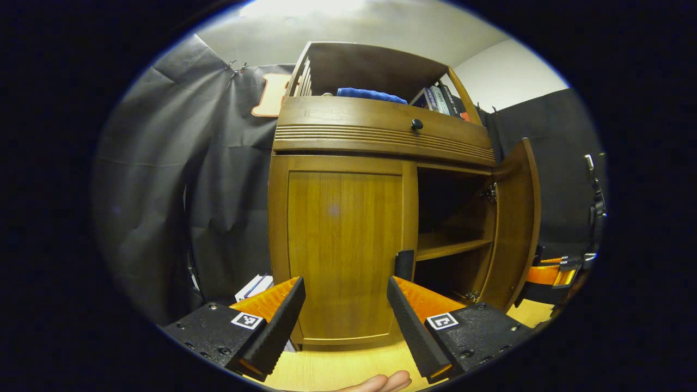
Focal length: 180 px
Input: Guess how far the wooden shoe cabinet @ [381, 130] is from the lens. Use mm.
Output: 309 mm.
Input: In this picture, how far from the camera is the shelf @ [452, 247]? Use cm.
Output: 35.4 cm.
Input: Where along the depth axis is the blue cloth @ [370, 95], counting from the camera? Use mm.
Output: 338 mm.
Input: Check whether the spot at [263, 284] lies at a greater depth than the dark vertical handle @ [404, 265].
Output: Yep.
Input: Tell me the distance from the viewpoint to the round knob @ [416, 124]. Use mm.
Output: 304 mm.
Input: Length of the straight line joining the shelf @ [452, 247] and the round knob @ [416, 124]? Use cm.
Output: 33.3 cm.
